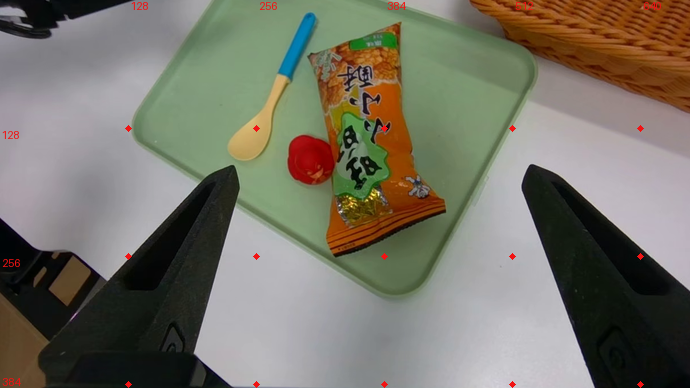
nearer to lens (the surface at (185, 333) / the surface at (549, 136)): surface at (185, 333)
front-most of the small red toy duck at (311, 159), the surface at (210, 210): surface at (210, 210)
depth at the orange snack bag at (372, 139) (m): 0.312
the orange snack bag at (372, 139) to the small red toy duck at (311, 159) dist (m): 0.063
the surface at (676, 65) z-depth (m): 0.241
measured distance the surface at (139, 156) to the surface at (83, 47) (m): 0.213
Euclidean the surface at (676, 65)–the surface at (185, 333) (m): 0.321
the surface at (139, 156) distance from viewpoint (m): 0.435
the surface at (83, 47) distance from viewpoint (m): 0.510
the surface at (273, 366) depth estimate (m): 0.335
